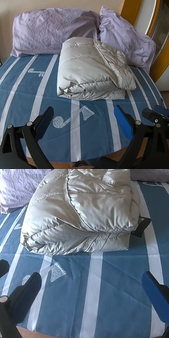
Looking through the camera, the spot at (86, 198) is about 21.9 cm away.
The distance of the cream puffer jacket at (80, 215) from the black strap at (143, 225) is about 18.3 cm.
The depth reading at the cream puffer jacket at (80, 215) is 21.6 cm.
